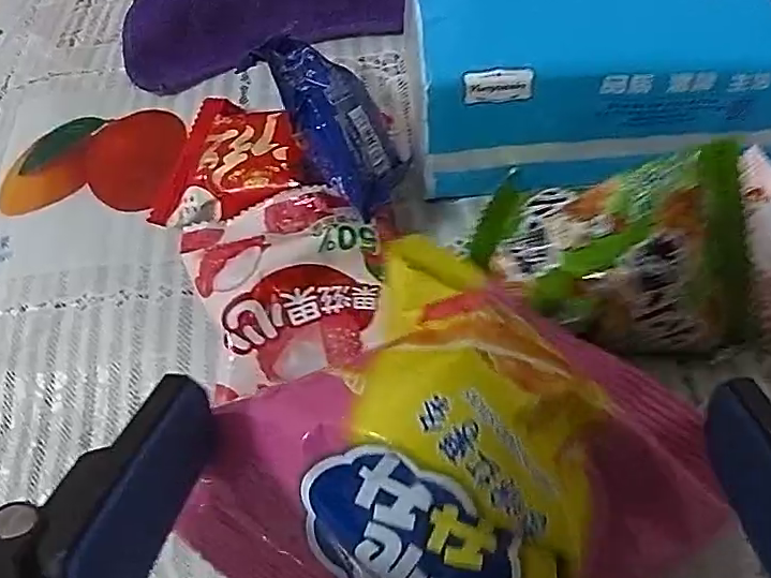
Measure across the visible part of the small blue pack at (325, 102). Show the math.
Actual span ≈ 5.7 cm
Opposite edges: (291, 38), (382, 208)
Apparent span = √((382 − 291)² + (208 − 38)²) = 193 px
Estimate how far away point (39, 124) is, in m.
0.24
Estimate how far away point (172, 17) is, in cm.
23.6
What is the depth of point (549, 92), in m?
0.18
